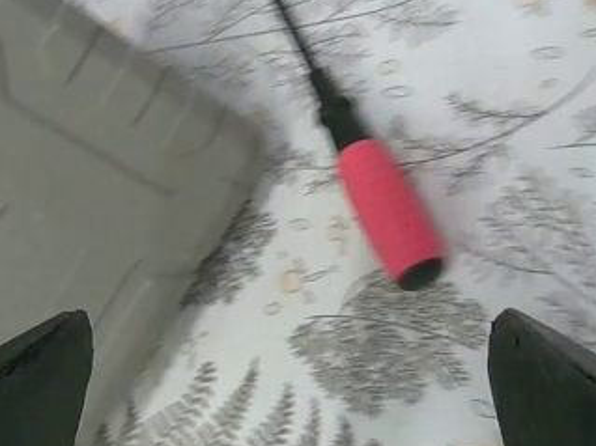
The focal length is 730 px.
As the camera sees it, how much left or right, up or down, and forward or back does the grey plastic case at x=45, y=174 need to travel to get to the pink handle at x=393, y=219? (in mm) Positive means left and up and forward. Return JSON.

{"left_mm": -117, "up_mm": -15, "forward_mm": 1}

Is the pink handle narrow enough for gripper fingers that max out at 50 millimeters? Return JSON.

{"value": true}

